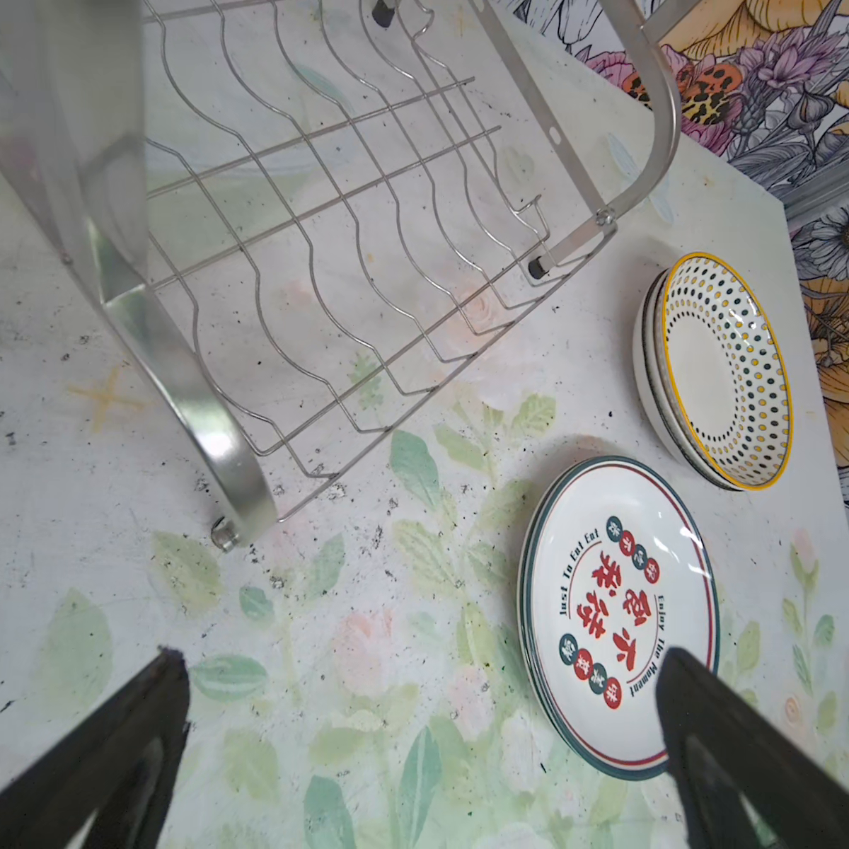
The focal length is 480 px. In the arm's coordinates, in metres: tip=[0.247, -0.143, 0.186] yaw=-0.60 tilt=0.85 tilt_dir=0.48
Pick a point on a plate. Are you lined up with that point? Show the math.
Plate: at (615, 573)
Spot straight below the gripper: (265, 599)
Error right in the image ≈ 0.254 m
Error up in the image ≈ 0.006 m
Image right, in the arm's axes = (cos(yaw), sin(yaw)) = (cos(-0.60), sin(-0.60)) = (0.825, -0.565)
Image up, in the arm's axes = (-sin(yaw), cos(yaw)) = (0.565, 0.825)
Move = error right · image right + error up · image up = 0.254 · (0.825, -0.565) + 0.006 · (0.565, 0.825) = (0.213, -0.139) m
New position = tip + move = (0.247, -0.143) + (0.213, -0.139) = (0.460, -0.282) m
Distance to move = √(0.213² + (-0.139)²) = 0.254 m
Lined up (within 0.02 m)? 0.254 ≥ 0.02, so no
